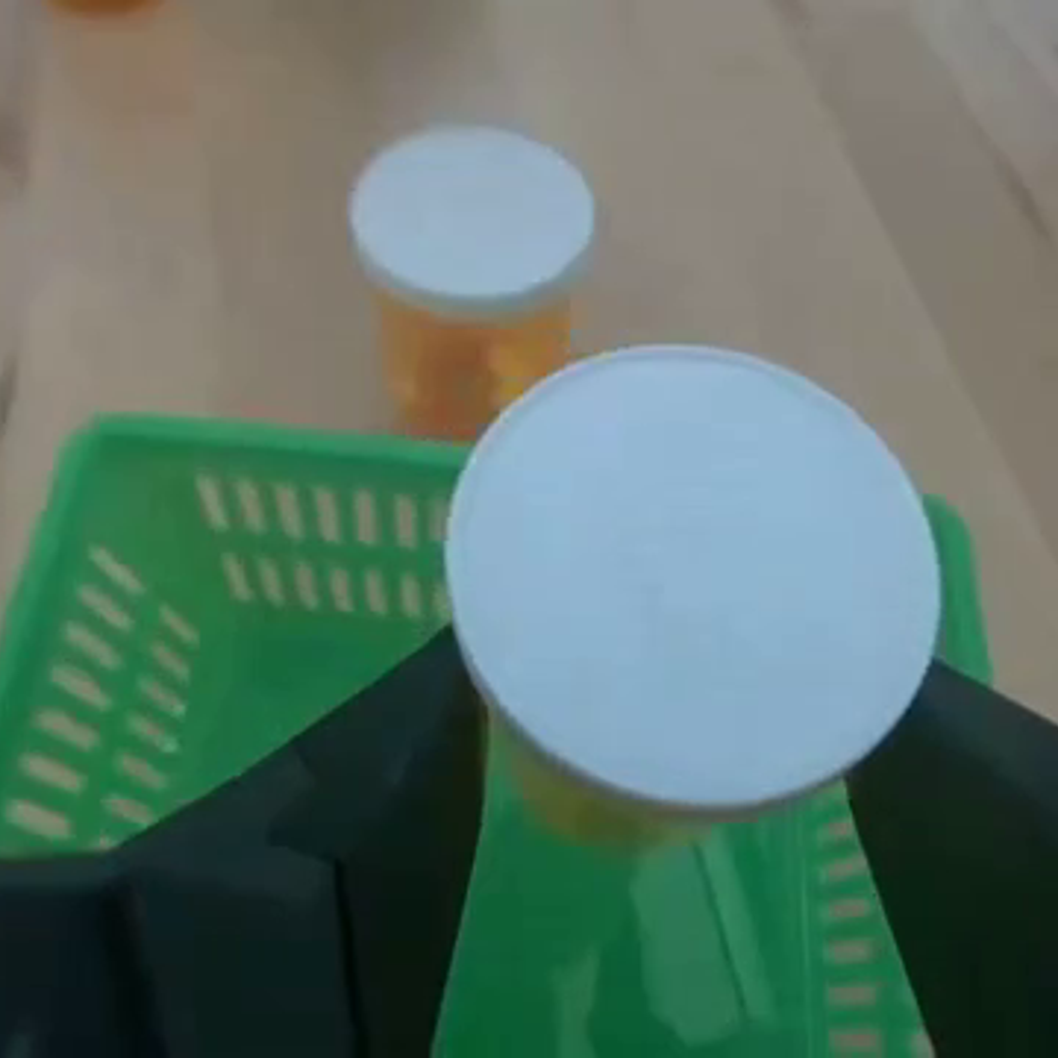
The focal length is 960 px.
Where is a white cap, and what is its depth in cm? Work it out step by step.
Location: (697, 583)
Opposite edges: (517, 403), (864, 750)
Apparent span = √((864 - 517)² + (750 - 403)²) = 491 px
Actual span ≈ 4.3 cm
Distance from the camera = focal length · actual span / apparent span = 960 · 4.3 / 491 = 8.4 cm
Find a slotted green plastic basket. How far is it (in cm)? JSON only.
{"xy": [233, 589], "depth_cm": 18.9}
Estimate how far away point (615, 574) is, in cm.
8.5
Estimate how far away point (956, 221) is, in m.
0.278
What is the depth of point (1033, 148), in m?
0.297
